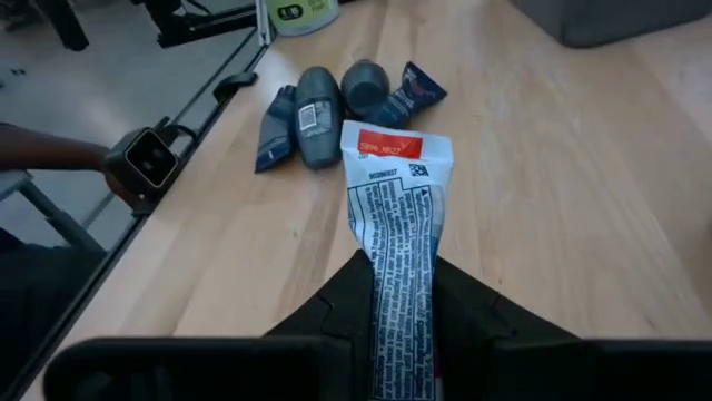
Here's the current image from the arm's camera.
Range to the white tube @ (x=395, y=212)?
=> 0.093 m
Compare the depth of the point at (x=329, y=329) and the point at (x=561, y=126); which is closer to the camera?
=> the point at (x=329, y=329)
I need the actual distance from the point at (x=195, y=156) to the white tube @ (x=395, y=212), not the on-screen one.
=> 0.336 m
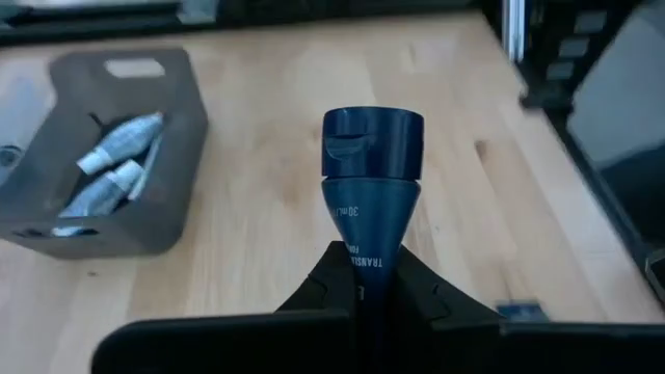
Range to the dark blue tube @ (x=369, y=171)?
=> 0.083 m
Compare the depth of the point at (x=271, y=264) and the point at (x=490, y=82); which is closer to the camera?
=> the point at (x=271, y=264)
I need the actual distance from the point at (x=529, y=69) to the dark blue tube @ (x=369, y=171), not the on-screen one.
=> 0.433 m
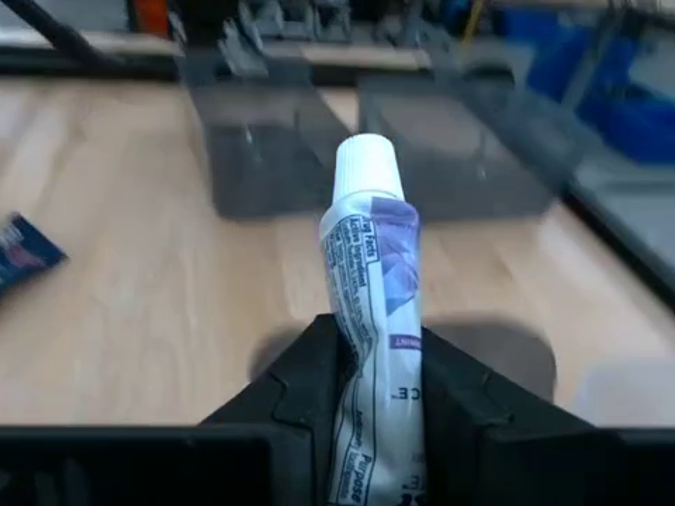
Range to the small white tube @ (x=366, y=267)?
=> 0.088 m
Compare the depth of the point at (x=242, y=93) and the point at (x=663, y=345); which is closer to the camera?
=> the point at (x=663, y=345)
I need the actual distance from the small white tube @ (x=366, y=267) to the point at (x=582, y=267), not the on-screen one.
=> 0.378 m
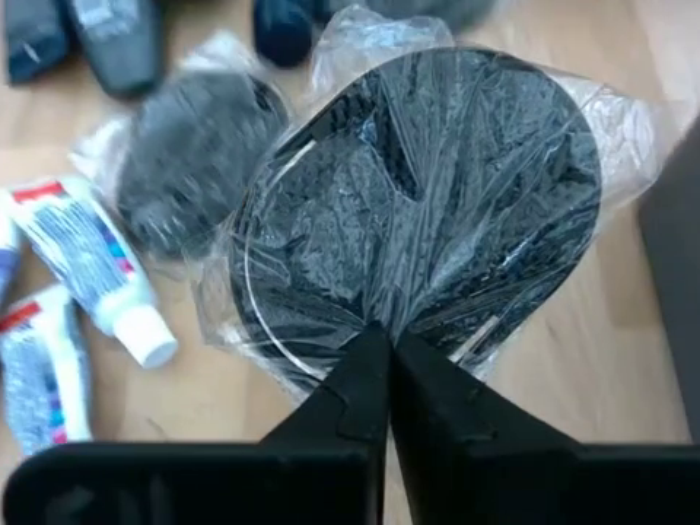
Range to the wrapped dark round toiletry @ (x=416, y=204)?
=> 0.112 m
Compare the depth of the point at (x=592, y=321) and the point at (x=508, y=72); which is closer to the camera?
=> the point at (x=508, y=72)
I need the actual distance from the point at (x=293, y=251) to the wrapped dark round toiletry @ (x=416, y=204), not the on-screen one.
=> 0.031 m
